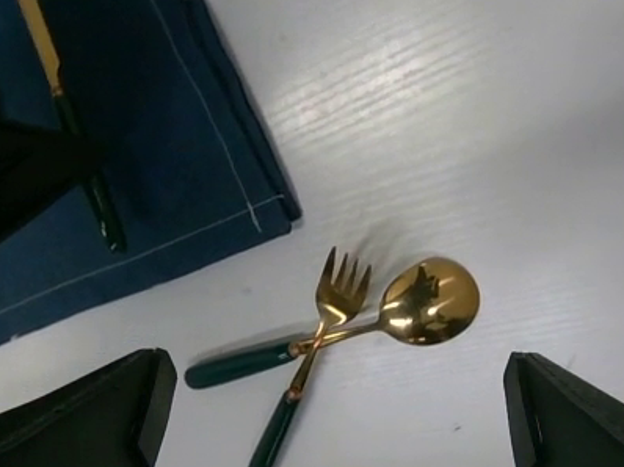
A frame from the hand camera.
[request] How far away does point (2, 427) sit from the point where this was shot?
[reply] around 9.7 cm
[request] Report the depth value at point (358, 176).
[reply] around 28.8 cm
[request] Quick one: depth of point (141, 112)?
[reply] around 32.3 cm
